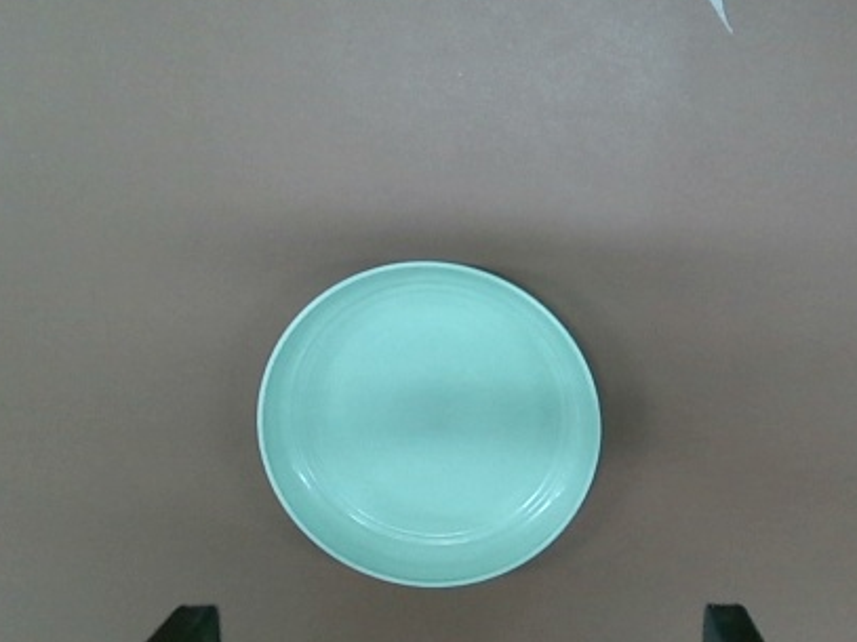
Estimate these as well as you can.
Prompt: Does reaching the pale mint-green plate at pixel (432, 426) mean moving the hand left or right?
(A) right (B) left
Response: B

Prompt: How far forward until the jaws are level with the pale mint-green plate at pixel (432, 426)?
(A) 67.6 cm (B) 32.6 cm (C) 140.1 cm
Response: B

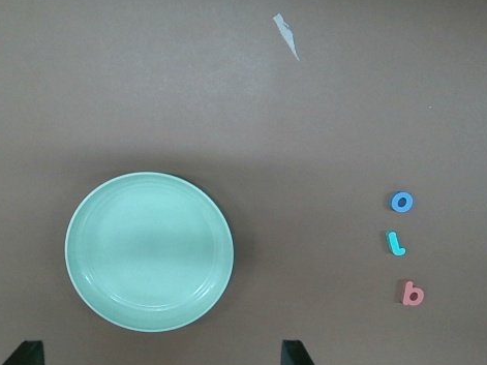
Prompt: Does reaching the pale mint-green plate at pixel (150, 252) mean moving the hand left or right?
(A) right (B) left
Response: B

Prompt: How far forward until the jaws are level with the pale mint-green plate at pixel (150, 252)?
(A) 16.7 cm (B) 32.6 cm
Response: B

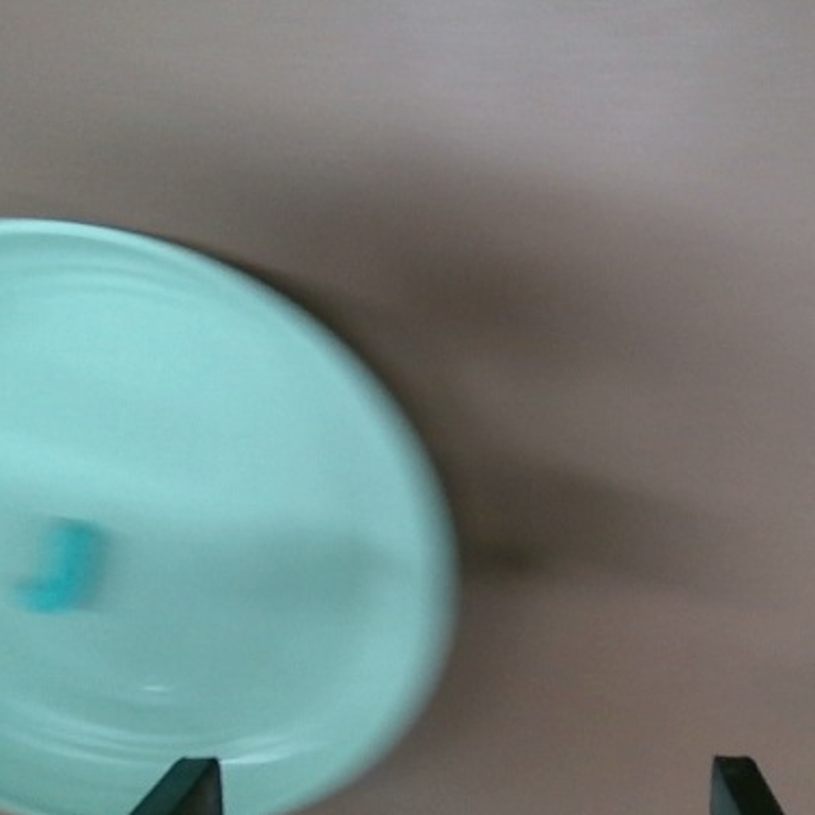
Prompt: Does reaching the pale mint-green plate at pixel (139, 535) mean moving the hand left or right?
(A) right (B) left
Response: B

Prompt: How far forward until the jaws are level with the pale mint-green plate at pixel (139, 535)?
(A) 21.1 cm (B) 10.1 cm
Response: B

